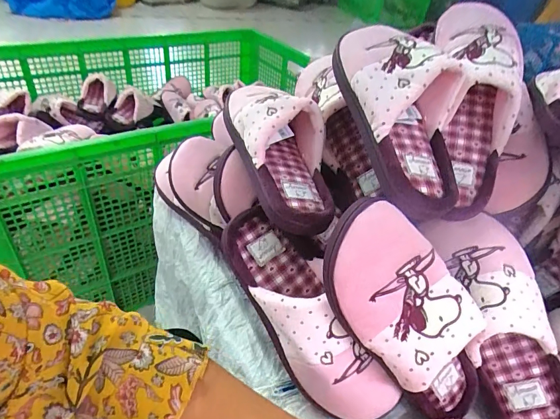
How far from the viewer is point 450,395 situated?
0.386m

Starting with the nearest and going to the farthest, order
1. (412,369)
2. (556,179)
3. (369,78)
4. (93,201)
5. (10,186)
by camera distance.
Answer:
(412,369), (369,78), (556,179), (10,186), (93,201)

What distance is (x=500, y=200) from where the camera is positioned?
0.416 meters

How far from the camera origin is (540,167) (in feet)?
1.381

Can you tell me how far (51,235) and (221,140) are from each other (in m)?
0.485

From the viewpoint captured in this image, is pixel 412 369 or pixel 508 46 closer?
pixel 412 369

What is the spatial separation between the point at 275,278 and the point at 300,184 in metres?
0.101

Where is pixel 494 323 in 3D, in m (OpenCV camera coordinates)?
(0.195, 0.104, 0.347)

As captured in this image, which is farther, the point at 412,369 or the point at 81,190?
the point at 81,190

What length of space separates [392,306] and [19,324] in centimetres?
26.9

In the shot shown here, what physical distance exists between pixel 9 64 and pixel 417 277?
1.166m

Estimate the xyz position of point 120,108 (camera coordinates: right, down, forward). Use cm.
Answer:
(-44.0, -27.9, 105.4)

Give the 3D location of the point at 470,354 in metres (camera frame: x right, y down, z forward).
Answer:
(0.191, 0.145, 0.381)

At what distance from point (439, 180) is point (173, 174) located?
31.3 cm

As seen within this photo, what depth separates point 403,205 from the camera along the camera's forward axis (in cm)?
32.9

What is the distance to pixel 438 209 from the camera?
1.084ft

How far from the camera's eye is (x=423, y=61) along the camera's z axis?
367 mm

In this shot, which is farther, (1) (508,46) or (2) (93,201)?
(2) (93,201)

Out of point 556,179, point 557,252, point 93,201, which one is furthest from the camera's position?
point 93,201

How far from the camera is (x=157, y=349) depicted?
0.278 m

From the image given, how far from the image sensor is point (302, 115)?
0.417 m

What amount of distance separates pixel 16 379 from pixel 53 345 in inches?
1.02

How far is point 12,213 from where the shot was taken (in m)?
0.700
